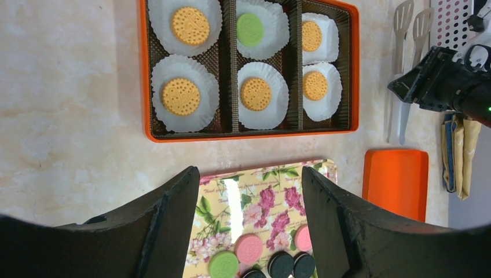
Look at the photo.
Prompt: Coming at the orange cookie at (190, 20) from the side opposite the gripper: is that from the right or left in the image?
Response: Left.

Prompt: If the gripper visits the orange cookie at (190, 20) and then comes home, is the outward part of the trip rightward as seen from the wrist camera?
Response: No.

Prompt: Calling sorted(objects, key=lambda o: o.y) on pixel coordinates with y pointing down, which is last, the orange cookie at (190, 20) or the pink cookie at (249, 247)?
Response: The pink cookie.

